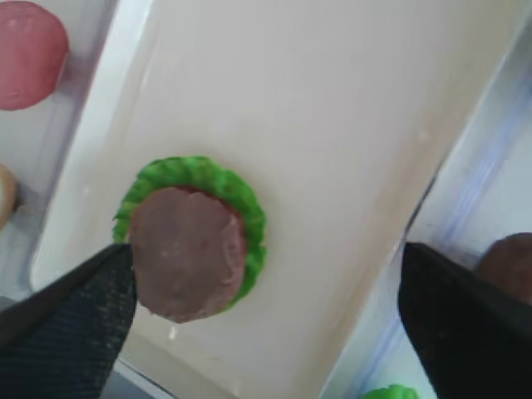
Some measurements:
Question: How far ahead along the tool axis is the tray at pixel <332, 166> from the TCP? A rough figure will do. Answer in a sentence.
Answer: Moving straight along its axis, the tool tip reaches the level of the tray at pixel <332, 166> after 16 centimetres.

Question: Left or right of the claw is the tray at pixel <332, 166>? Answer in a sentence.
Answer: Relative to the gripper, the tray at pixel <332, 166> is on the right.

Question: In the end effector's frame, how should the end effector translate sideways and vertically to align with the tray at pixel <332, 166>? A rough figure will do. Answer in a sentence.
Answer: The sideways and vertical offset from the gripper's axis to the tray at pixel <332, 166> is 5 centimetres right and 2 centimetres down.

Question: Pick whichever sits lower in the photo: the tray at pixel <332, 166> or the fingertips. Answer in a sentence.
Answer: The fingertips are lower in the photo.

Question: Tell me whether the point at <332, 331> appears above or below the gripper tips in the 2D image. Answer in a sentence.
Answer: In the 2D image, the point at <332, 331> is below the gripper tips.

